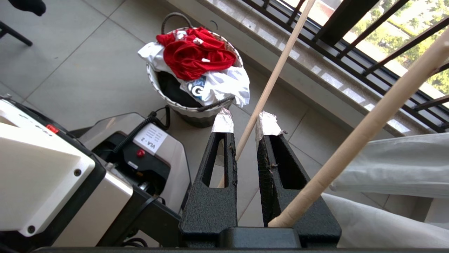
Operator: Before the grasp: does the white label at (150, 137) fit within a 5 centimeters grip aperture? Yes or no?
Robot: no
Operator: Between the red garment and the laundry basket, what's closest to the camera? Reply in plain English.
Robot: The nearer one is the red garment.
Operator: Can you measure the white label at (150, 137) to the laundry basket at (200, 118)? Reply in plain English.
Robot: Estimated: 21.9 centimeters.
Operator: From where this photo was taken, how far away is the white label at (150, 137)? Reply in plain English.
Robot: Roughly 89.6 centimeters from the viewpoint.
